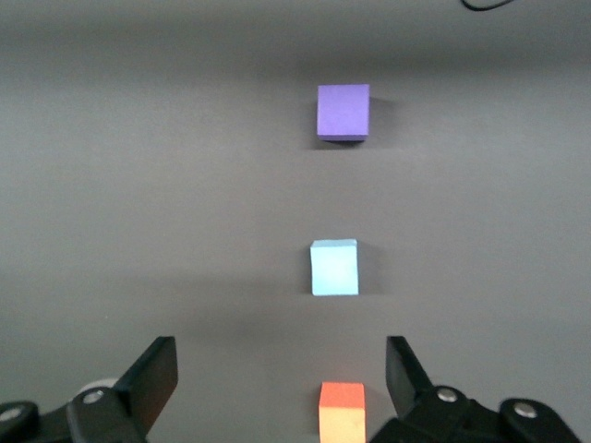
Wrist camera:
How wide is the purple block near (343, 103) where the fingers would close on it, in cm? Round it. Number only. 6
Depth to the purple block near (343, 103), please. Answer in cm. Round it. Number only. 42
